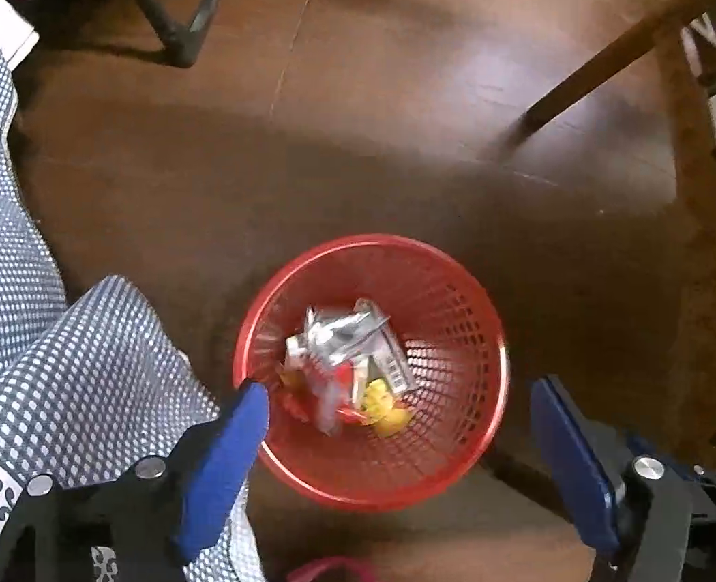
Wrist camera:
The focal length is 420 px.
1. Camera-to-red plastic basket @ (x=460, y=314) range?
About 34.2 centimetres.
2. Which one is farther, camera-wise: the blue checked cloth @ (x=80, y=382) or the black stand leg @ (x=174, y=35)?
The black stand leg.
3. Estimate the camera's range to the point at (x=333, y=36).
About 50.8 centimetres.
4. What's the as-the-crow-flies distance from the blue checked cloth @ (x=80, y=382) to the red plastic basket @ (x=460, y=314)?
About 28.3 centimetres.
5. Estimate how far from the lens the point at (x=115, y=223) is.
About 43.8 centimetres.
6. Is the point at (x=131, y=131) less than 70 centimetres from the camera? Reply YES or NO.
YES.
